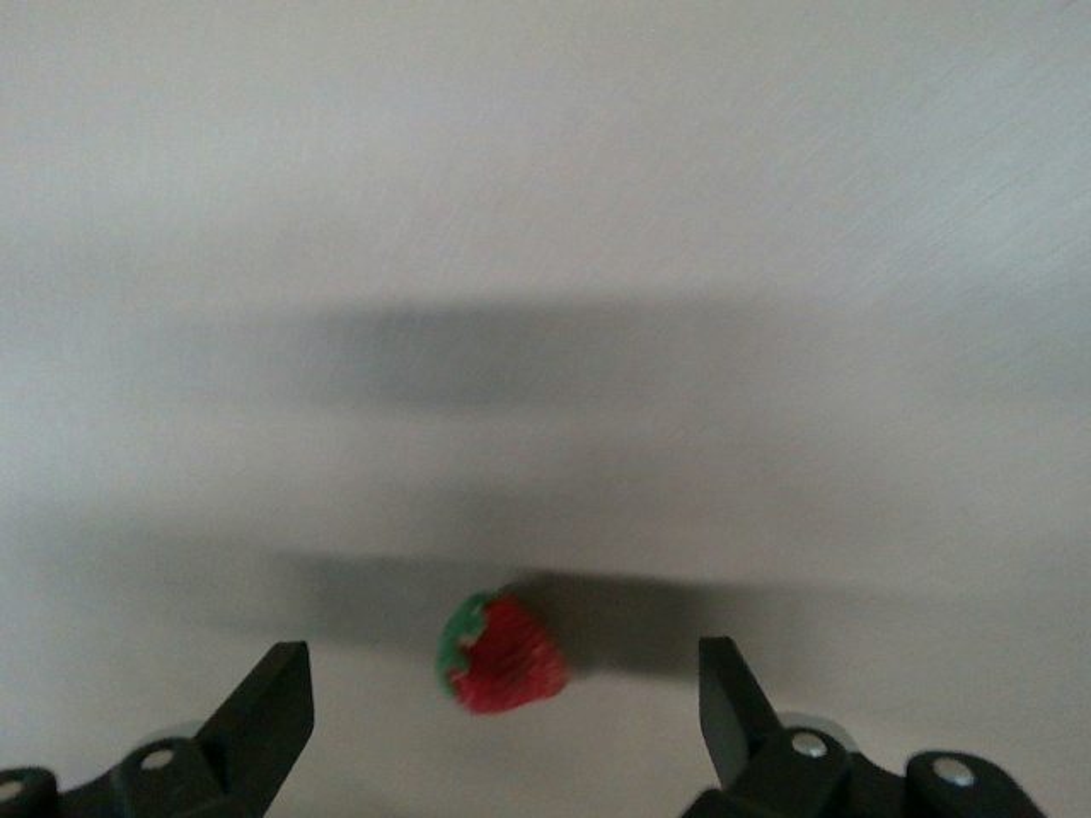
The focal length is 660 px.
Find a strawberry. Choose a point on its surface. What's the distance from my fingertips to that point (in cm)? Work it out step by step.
Where the fingertips would meet: at (506, 651), depth ≈ 16.4 cm
Strawberry: at (502, 663), depth ≈ 18.5 cm
Forward = object depth - fingertip depth = 18.5 - 16.4 = 2.1 cm
Right of the fingertips ≈ -0.3 cm
Down from the fingertips ≈ 1.1 cm
Distance = √(forward² + right² + down²) = √(2.1² + (-0.3)² + 1.1²) = 2.4 cm
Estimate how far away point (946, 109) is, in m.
0.145
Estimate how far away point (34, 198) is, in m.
0.232
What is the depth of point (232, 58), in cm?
19.6
